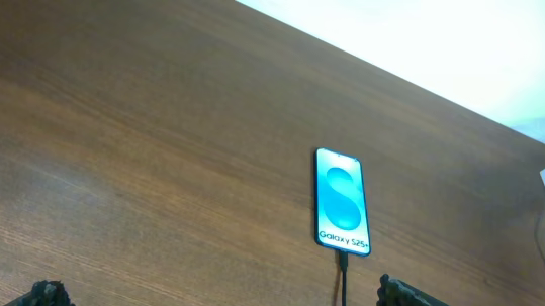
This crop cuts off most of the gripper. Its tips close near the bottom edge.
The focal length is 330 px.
Tell me how much farther the gripper must advance to line up with the phone at pixel (342,230). [millimetres] A rough figure will do.
Approx. 283 mm

From the wrist camera, does the phone at pixel (342,230) show up left or right of the gripper?
Right

